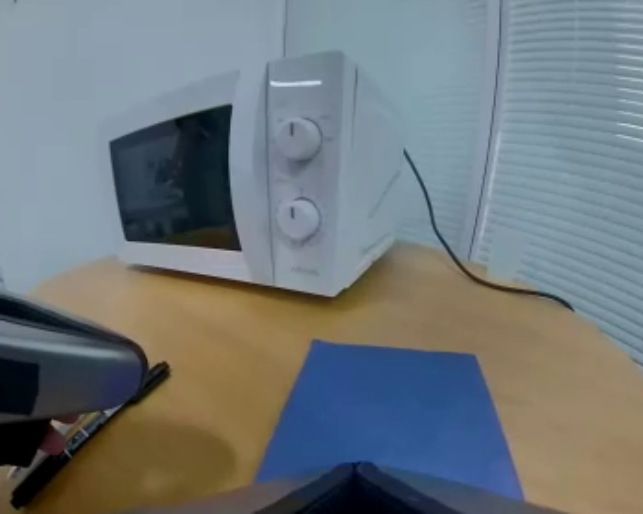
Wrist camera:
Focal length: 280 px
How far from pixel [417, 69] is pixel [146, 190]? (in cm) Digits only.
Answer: 71.6
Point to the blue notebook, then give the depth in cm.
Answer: [387, 404], 16.7 cm
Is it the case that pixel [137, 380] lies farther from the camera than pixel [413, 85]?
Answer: no
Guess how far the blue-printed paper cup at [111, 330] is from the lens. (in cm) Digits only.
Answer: not visible
